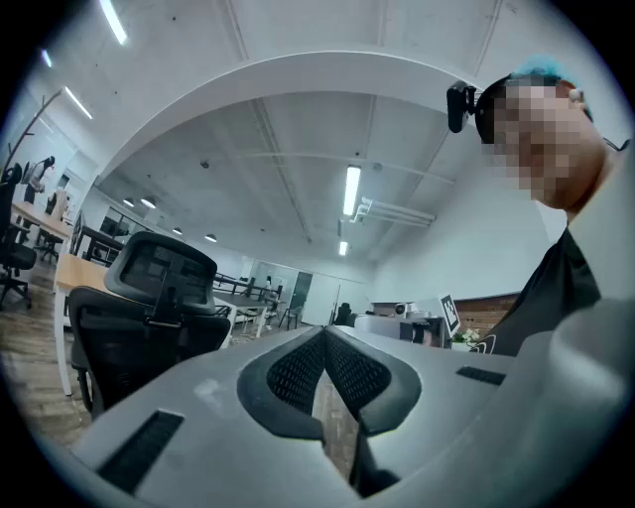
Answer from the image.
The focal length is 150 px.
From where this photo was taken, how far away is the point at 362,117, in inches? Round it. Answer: I'd say 61 inches.
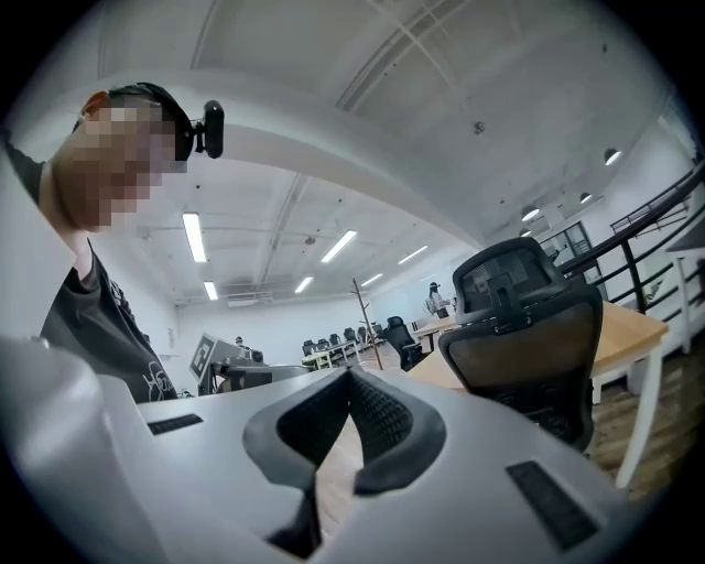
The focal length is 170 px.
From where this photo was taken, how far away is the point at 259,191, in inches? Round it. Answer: I'd say 86 inches.
